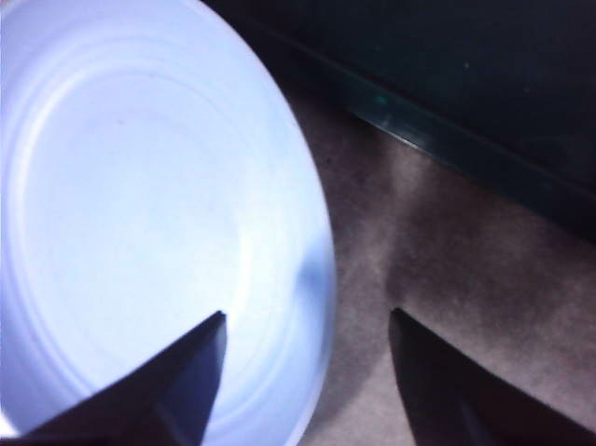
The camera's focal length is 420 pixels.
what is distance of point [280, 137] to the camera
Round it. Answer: It's roughly 13 cm from the lens.
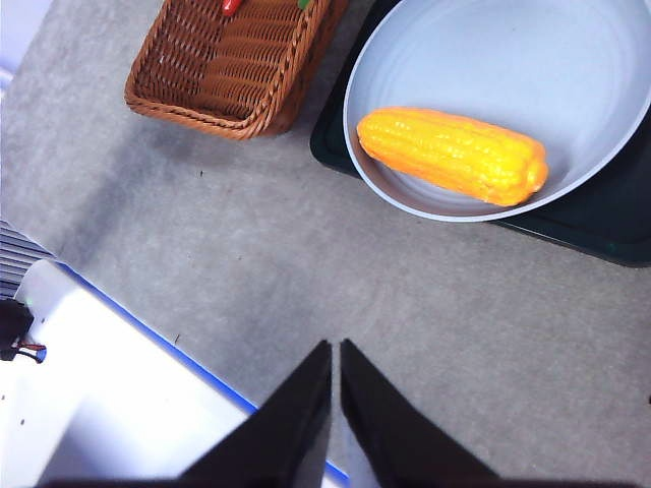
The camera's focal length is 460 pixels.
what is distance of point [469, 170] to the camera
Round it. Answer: It's roughly 27 cm from the lens.
